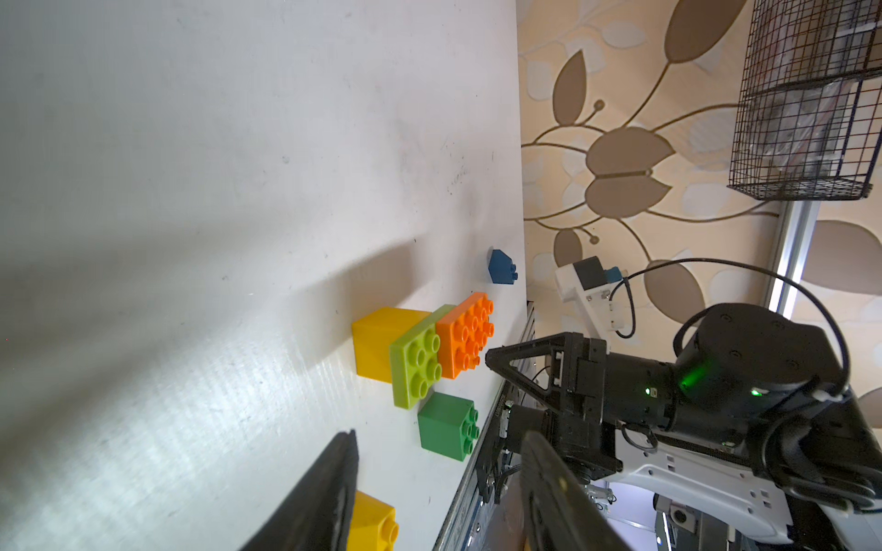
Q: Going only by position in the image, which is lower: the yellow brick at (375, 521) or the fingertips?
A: In the image, the yellow brick at (375, 521) appears lower than the fingertips.
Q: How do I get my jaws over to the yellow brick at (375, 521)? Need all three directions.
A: 0.035 metres to the left, 0.097 metres down and 0.029 metres forward from the fingertips.
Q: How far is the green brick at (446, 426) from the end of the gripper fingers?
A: The gap is 0.159 metres.
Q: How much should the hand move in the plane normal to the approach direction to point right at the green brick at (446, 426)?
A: The sideways and vertical offset from the gripper's axis to the green brick at (446, 426) is 0.005 metres to the right and 0.121 metres down.
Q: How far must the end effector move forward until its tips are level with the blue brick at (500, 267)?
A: About 0.297 metres along the axis.
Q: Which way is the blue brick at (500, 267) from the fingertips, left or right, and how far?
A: About 0.079 metres to the right, I think.
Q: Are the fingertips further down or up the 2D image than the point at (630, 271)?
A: In the 2D image, the fingertips appear further down.
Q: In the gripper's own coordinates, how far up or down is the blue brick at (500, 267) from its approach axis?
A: The gripper's vertical error to the blue brick at (500, 267), expressed in its own frame, is 0.084 metres down.
